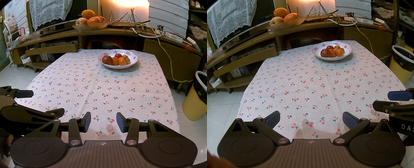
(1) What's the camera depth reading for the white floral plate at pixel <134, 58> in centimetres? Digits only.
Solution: 40.4
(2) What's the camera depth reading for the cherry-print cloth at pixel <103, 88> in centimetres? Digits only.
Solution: 30.9
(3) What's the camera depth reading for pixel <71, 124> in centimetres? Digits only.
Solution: 7.9
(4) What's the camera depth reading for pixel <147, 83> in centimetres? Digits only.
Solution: 31.0
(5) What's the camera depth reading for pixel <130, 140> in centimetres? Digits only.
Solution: 5.7
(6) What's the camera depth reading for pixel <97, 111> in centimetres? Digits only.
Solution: 24.5
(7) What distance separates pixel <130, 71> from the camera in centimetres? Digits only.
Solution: 36.9
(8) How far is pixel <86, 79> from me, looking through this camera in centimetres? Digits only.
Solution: 34.7
